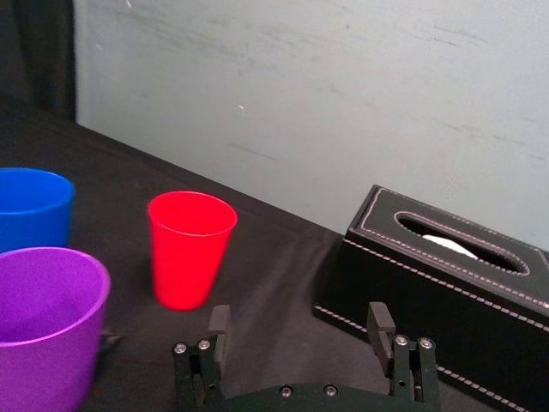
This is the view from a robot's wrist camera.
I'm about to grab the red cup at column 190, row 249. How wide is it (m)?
0.056m
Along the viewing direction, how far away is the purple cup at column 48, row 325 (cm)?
20.3cm
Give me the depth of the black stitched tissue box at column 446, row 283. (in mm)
245mm
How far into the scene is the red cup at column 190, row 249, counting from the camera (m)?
0.232m
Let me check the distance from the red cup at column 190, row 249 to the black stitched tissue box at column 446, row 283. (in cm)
18.6cm
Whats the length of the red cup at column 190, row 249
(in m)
0.094m
